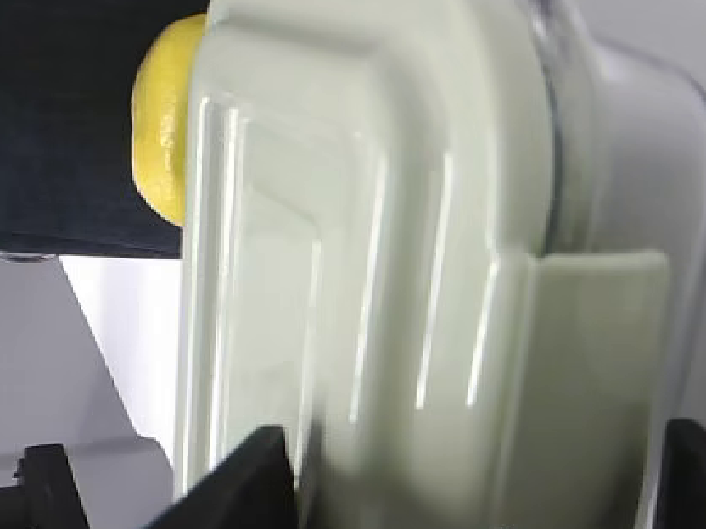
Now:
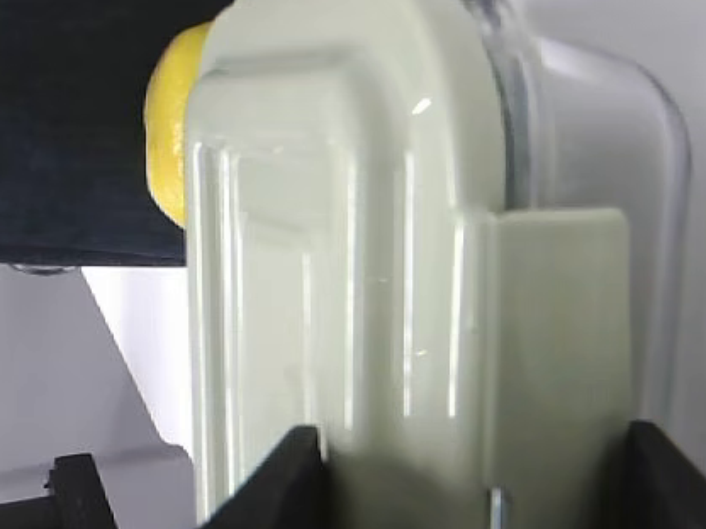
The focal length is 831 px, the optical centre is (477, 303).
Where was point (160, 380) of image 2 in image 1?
[136, 372]
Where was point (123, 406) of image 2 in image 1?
[96, 396]
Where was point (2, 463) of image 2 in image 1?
out of view
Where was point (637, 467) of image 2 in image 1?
on the gripper
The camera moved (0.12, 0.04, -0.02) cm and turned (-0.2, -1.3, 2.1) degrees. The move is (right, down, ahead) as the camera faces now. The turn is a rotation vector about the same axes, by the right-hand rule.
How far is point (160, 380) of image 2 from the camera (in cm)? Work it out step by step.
In image 1: (136, 372)
Lens distortion: small
Corrected for the turn = (136, 372) rotated by (0.2, 1.3, -2.1) degrees = (161, 380)
Disparity in x = 161 - 160 = 1 px, too small to triangulate
Depth by eye ~ 47.5 cm
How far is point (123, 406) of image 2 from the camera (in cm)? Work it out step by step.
In image 1: (96, 396)
Lens distortion: small
Corrected for the turn = (96, 396) rotated by (0.2, 1.3, -2.1) degrees = (122, 406)
Disparity in x = 122 - 123 = -1 px, too small to triangulate
Depth by eye ~ 100.2 cm
